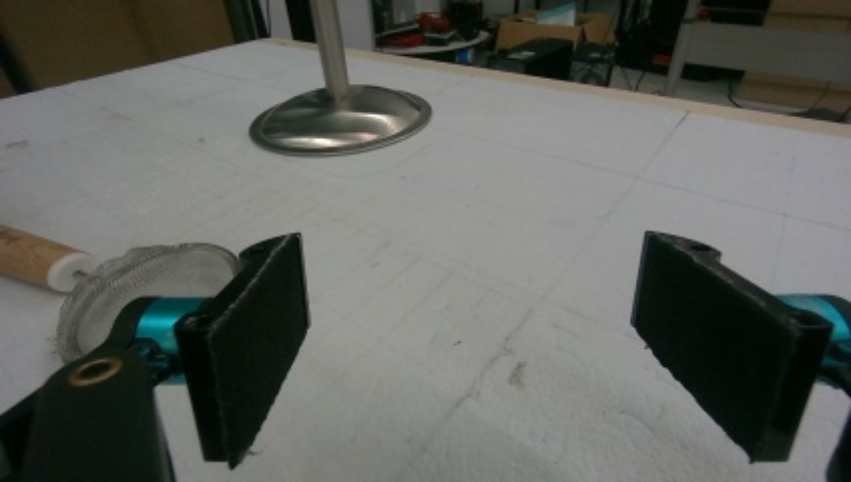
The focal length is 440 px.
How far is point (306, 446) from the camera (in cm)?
13.4
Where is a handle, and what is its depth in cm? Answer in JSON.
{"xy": [45, 264], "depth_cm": 19.0}
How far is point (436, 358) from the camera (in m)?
0.158
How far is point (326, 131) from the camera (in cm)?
32.2
